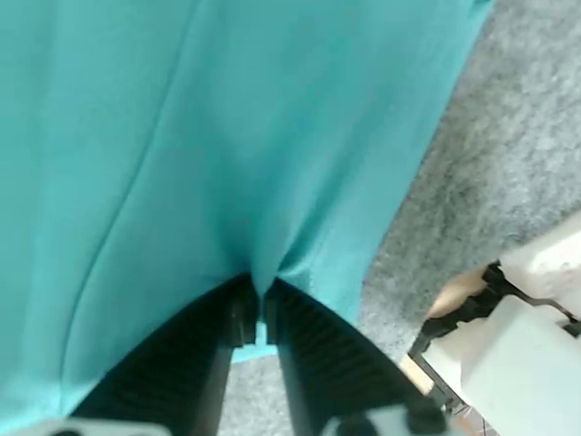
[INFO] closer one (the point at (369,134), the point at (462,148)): The point at (369,134).
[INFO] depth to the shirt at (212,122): 0.093m.
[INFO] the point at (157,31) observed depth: 0.079m.
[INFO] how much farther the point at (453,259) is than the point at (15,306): 0.070m.
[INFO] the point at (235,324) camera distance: 0.116m.
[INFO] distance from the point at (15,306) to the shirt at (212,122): 0.056m.
